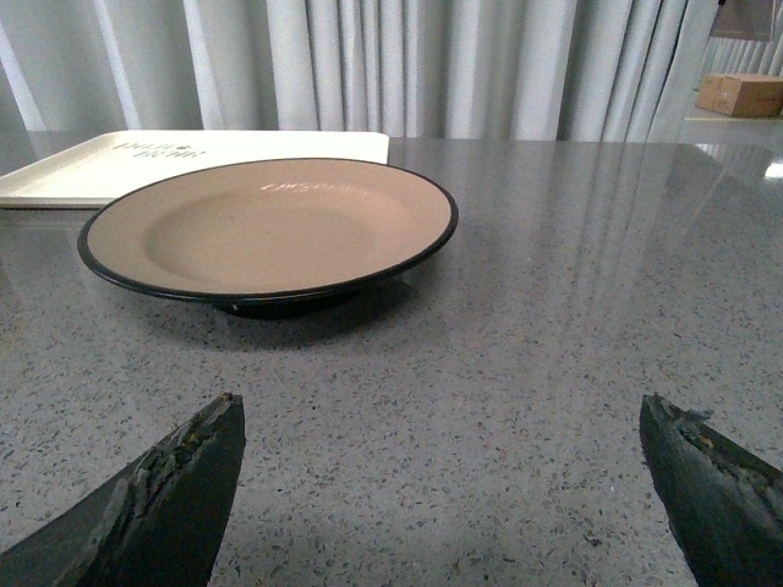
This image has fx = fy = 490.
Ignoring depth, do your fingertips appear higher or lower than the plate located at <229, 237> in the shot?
Lower.
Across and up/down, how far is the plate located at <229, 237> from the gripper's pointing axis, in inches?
4.8 inches left / 2.5 inches down.
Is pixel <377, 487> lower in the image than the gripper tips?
Yes.
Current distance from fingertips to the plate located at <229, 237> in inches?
Approx. 11.0 inches.
